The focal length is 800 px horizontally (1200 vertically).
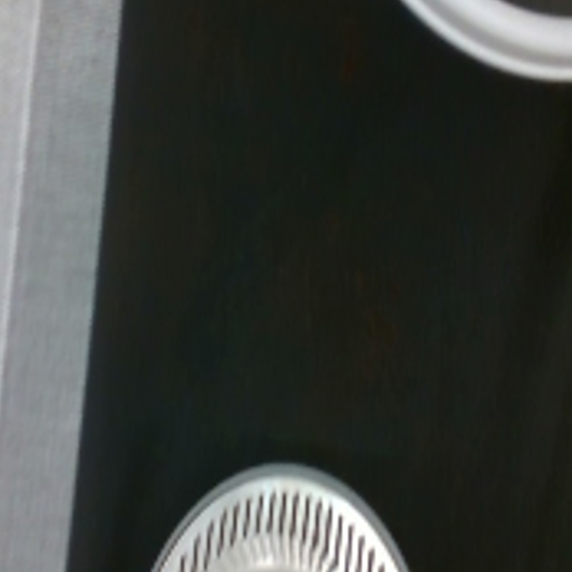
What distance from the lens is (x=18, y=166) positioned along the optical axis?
41.6 centimetres

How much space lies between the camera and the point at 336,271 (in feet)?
1.416

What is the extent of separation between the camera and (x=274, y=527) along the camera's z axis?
39.4cm

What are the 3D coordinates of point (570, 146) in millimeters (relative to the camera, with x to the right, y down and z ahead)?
(156, -51, 450)

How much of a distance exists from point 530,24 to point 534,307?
10.0 cm

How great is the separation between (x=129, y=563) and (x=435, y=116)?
8.90 inches

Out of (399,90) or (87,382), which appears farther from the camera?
(399,90)

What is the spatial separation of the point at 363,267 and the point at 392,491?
80 millimetres

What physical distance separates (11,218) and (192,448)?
122mm

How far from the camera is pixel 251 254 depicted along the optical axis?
1.400 ft

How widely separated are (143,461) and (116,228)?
8.2 cm

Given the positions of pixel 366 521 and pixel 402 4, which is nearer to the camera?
pixel 366 521

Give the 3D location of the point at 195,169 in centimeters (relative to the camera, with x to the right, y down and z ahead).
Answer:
(-4.8, -4.1, 42.6)

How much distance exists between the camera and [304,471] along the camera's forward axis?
401 millimetres

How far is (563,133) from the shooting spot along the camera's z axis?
0.450 meters

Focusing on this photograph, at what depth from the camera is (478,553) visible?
43.1cm

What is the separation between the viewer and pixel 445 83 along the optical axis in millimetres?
444

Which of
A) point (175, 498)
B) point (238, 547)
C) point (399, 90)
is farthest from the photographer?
point (399, 90)

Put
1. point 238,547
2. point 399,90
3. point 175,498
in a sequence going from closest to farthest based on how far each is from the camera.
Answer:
point 238,547 → point 175,498 → point 399,90

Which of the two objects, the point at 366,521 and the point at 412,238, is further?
the point at 412,238

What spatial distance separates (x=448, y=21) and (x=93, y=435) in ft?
0.770

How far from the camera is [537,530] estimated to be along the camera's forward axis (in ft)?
1.428

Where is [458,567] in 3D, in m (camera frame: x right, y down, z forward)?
(0.090, 0.098, 0.429)
